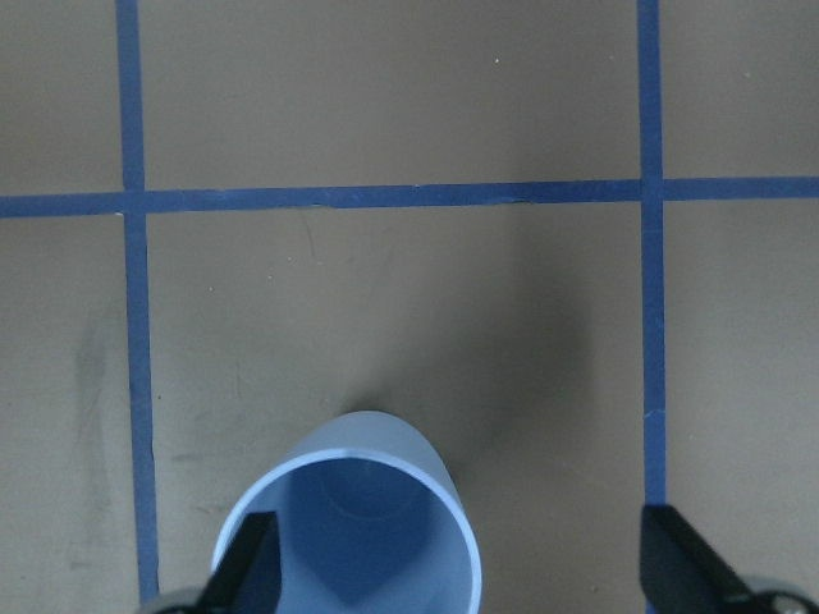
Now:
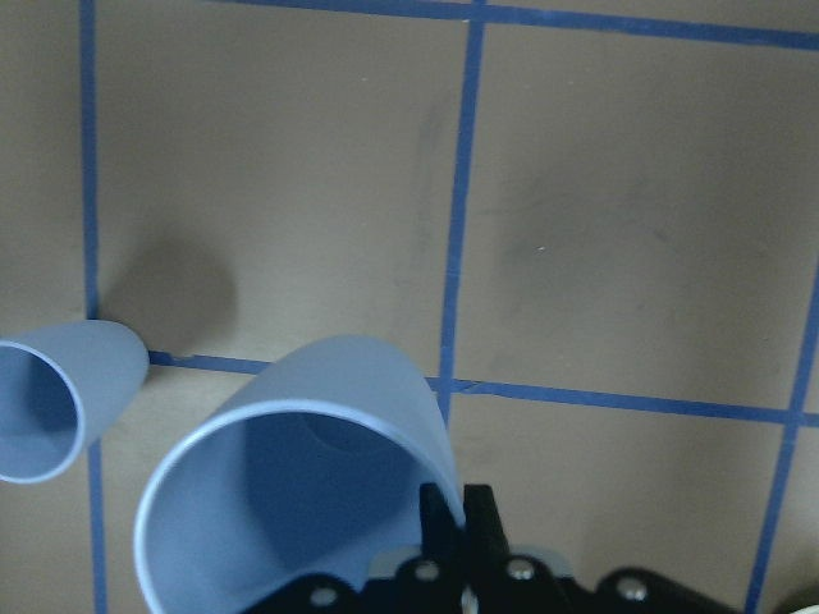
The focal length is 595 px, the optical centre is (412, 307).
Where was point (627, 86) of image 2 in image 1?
[346, 273]
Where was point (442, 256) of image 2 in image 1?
[132, 524]
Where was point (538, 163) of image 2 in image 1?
[243, 385]
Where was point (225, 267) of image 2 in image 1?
out of view
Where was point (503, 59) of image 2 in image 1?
[175, 257]
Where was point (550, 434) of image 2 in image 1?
out of view
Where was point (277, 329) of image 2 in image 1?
out of view
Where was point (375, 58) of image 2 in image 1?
[6, 273]
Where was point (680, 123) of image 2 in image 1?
[424, 313]
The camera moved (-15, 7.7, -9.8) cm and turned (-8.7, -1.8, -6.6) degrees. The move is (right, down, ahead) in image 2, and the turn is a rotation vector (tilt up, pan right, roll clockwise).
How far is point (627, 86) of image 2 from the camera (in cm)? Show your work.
Match in image 1: (346, 273)
Lens distortion: small
Without the rotation = (346, 273) rotated by (8.7, 1.8, 6.6) degrees = (373, 175)
Shift in x = 373 − 627 = -254 px
Pixels from centre = 373 − 412 = -39 px
Depth = (focal length × move right − pixels from centre × move ahead) / shift = (595 × (-15) − (-39) × (-9.8)) / (-254) = (-8925 − 382.2) / (-254) = -9307.2 / (-254) = 36.6 cm
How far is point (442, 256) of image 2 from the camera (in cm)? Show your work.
Match in image 1: (132, 524)
Lens distortion: small
Without the rotation = (132, 524) rotated by (8.7, 1.8, 6.6) degrees = (148, 394)
Shift in x = 148 − 442 = -294 px
Pixels from centre = 148 − 412 = -264 px
Depth = (focal length × move right − pixels from centre × move ahead) / shift = (595 × (-15) − (-264) × (-9.8)) / (-294) = (-8925 − 2587.2) / (-294) = -11512.2 / (-294) = 39.2 cm
